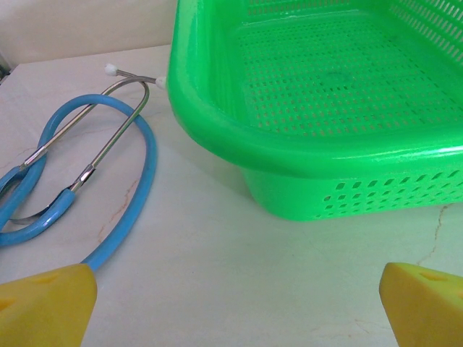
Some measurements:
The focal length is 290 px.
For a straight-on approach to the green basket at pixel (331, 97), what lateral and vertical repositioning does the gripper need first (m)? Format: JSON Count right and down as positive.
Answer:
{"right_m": 0.087, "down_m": -0.022}
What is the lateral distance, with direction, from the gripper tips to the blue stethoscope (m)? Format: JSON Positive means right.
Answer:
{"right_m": -0.172}
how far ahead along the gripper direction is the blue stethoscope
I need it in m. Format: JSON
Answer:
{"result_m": 0.132}
